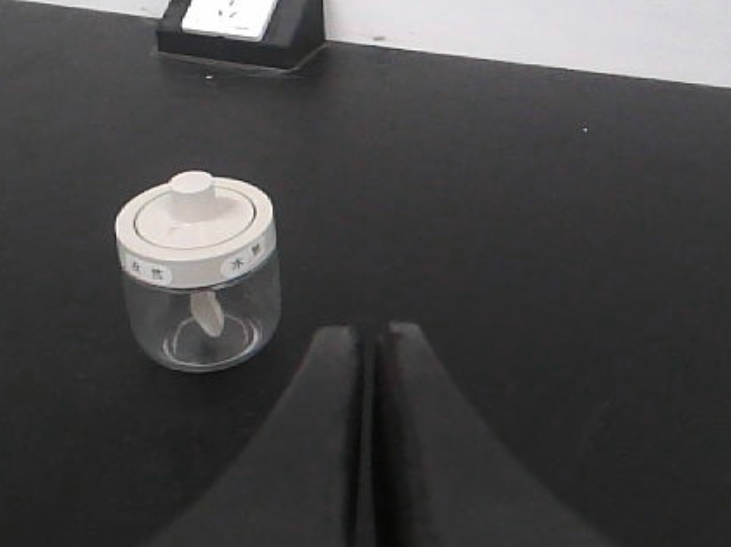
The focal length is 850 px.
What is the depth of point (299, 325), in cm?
48.7
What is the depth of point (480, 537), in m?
0.07
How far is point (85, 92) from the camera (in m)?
0.77
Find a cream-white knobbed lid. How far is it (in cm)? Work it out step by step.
Pixel: (198, 230)
Edge pixels: (117, 237), (273, 221)
Span in pixels = √((273 - 117)² + (237 - 221)²) = 157 px
Physical span ≈ 7.7 cm
Depth = focal length × physical span / span in pixels = 850 × 7.7 / 157 = 41.7 cm
